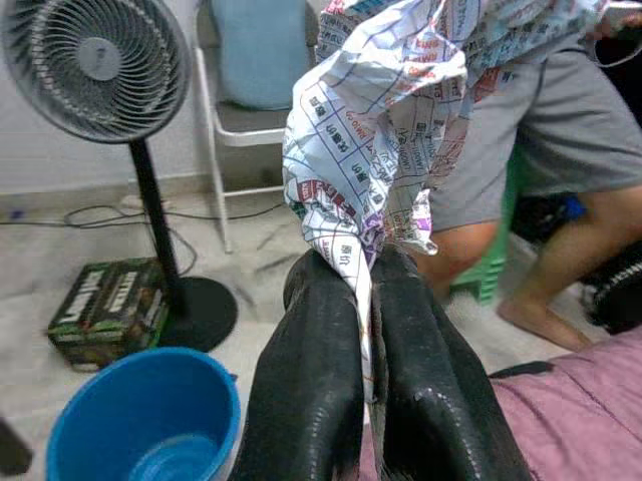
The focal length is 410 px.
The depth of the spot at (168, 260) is 96.3 centimetres.
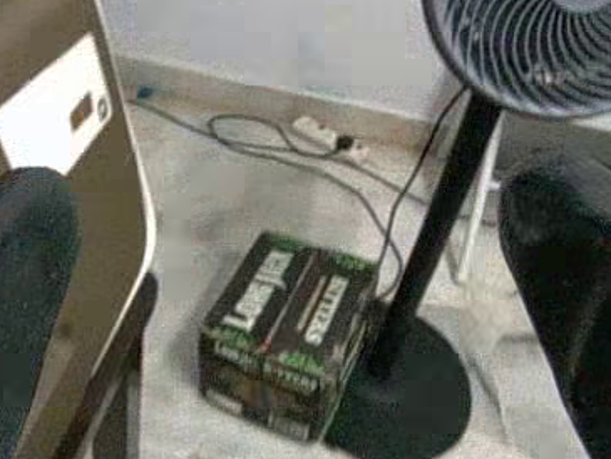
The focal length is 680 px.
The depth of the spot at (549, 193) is 9.4 centimetres.
